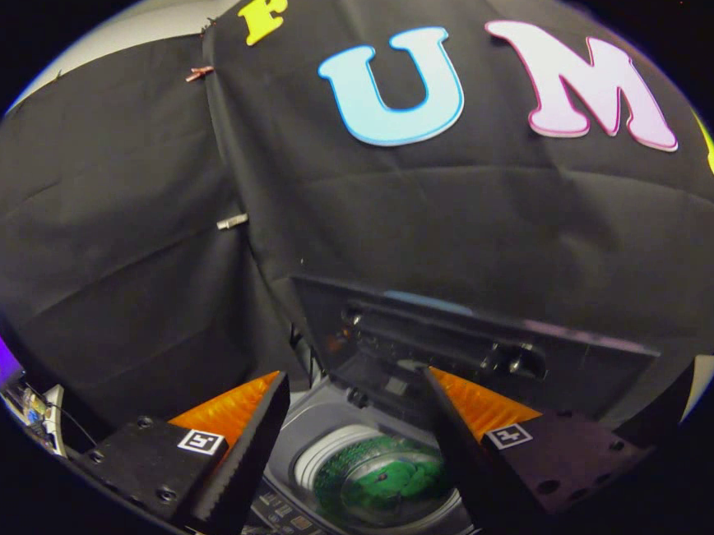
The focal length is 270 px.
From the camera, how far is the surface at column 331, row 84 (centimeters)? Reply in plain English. 48.9 cm, roughly.
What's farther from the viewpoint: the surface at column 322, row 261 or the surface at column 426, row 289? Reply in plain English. The farther one is the surface at column 322, row 261.
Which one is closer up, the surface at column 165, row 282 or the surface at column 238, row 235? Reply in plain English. That's the surface at column 165, row 282.
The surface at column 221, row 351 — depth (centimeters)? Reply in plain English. It's about 85.7 cm away.
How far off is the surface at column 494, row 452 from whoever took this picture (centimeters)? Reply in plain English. The surface at column 494, row 452 sits about 6.0 cm away.
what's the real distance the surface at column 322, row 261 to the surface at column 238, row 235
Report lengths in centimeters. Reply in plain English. I'd say 32.4 cm.
